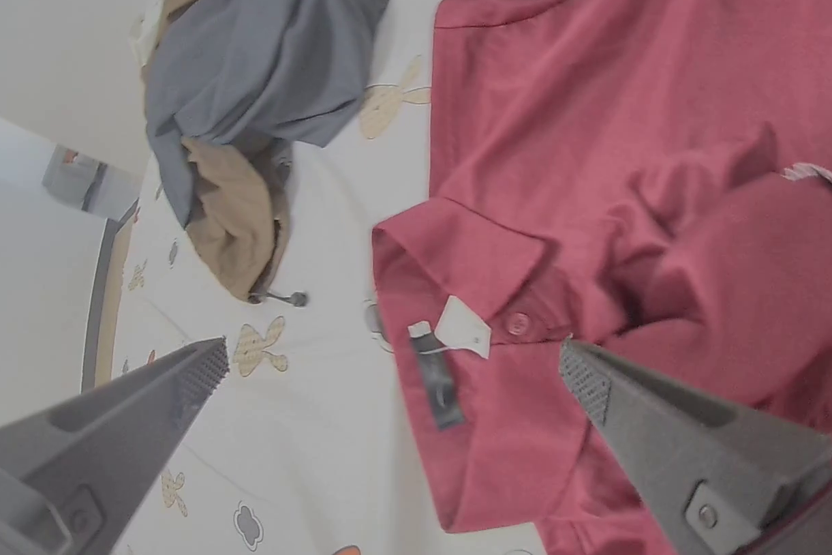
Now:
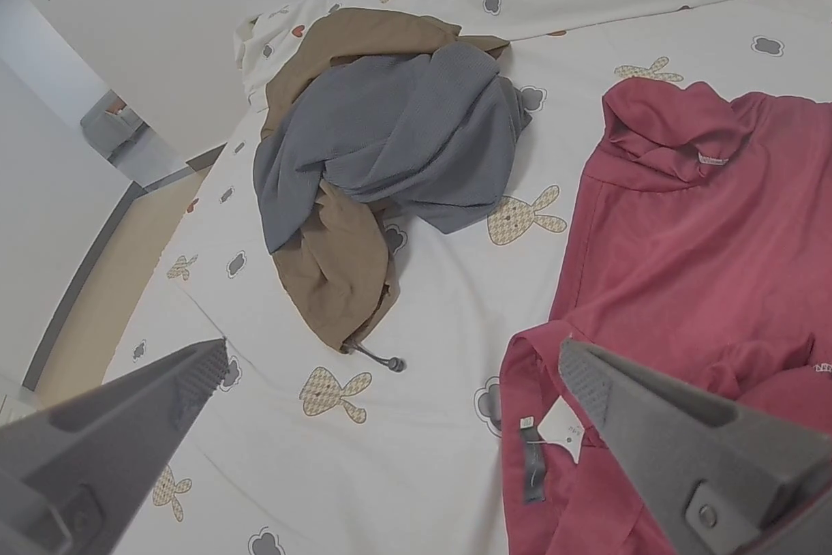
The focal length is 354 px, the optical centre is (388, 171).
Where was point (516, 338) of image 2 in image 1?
[377, 230]
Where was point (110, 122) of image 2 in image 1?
[69, 172]
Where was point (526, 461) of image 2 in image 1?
[425, 378]
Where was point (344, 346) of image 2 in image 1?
[252, 296]
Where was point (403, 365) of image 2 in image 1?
[306, 298]
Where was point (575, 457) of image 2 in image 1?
[485, 360]
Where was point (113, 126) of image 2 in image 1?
[74, 175]
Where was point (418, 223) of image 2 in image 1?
[297, 147]
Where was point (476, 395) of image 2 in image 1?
[363, 308]
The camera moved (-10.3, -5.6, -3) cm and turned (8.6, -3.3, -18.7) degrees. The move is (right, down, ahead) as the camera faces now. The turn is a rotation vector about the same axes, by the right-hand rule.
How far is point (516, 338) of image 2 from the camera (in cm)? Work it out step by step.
In image 1: (377, 230)
Lens distortion: too large to triangulate
Depth by eye ≈ 22.9 cm
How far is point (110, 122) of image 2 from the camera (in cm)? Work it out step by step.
In image 1: (69, 172)
Lens distortion: too large to triangulate
Depth by eye ≈ 371.0 cm
